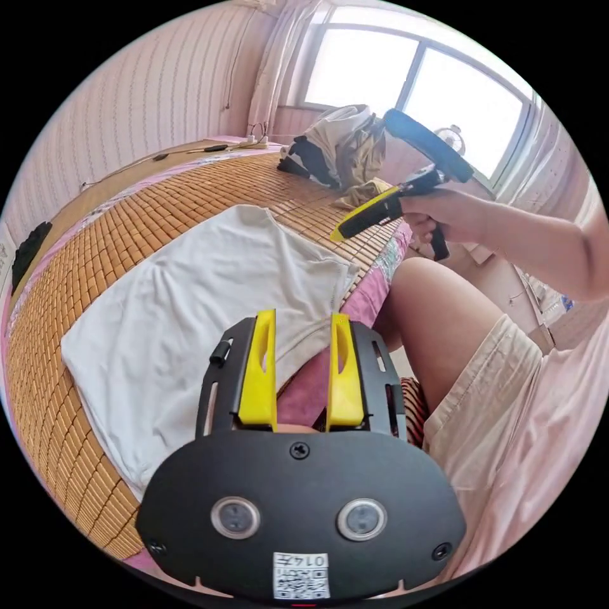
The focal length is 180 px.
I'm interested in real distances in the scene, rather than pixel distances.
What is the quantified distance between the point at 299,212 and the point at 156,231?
14.84 inches

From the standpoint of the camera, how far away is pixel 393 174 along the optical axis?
4.019 ft

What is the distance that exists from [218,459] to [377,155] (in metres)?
0.894

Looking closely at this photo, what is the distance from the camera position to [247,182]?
20.49 inches

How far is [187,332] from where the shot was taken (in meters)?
0.207

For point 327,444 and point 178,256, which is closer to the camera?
point 327,444

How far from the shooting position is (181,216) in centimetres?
35.9

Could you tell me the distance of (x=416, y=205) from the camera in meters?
0.189

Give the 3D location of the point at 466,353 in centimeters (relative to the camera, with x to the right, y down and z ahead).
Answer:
(24.6, 6.6, 20.9)

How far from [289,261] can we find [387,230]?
1.255 feet

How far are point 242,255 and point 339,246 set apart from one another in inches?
8.51

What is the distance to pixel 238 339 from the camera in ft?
0.303

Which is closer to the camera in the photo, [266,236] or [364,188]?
[266,236]

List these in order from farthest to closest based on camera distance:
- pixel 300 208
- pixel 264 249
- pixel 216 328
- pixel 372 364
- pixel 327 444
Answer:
pixel 300 208 → pixel 264 249 → pixel 216 328 → pixel 372 364 → pixel 327 444

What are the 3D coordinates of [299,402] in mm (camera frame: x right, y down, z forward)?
(-12, 119, 216)

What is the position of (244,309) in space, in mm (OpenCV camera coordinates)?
(-91, -1, 245)

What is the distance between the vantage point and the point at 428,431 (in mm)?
185

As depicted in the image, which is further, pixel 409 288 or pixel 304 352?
pixel 409 288

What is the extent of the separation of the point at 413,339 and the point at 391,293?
0.440 ft

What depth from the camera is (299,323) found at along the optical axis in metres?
0.251

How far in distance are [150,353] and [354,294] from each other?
13.41 inches

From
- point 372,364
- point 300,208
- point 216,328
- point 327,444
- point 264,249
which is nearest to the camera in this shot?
point 327,444

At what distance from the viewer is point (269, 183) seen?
53.6 centimetres
